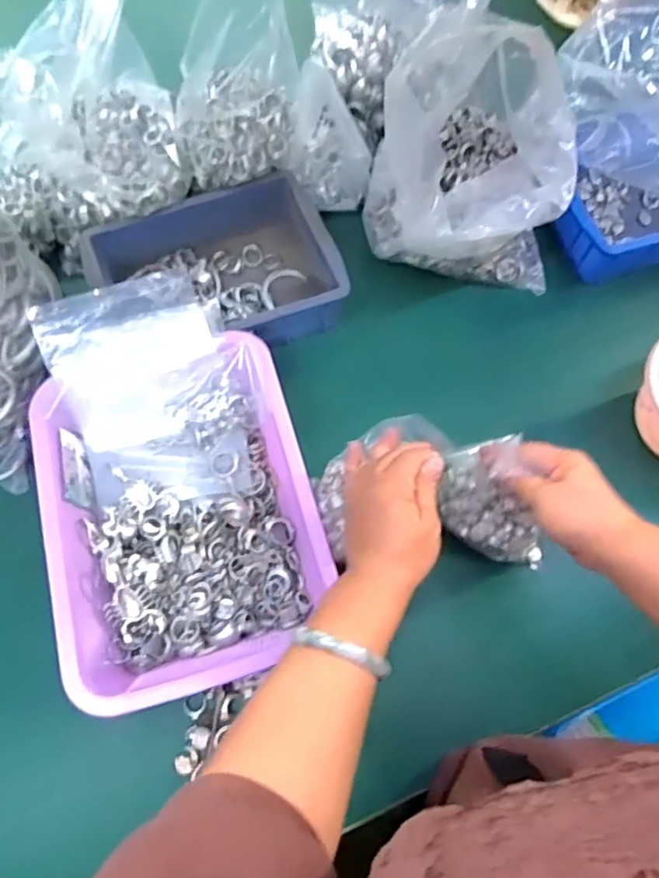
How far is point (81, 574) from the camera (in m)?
0.497
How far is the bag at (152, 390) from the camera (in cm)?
54.8
